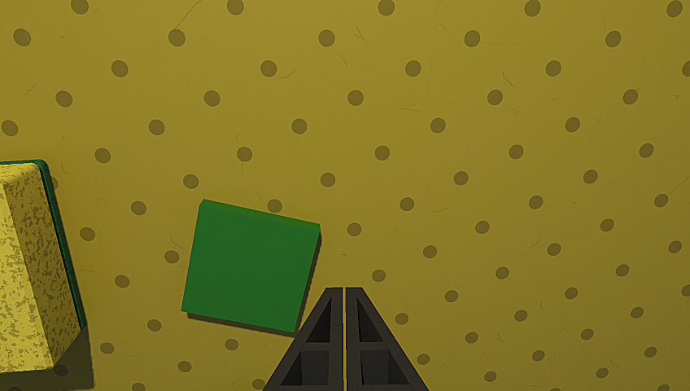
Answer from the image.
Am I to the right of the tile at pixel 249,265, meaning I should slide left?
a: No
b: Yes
b
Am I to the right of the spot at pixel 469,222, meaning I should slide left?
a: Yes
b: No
b
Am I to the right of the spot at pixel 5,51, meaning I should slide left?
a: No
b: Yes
b
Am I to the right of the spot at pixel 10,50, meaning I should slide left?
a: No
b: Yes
b
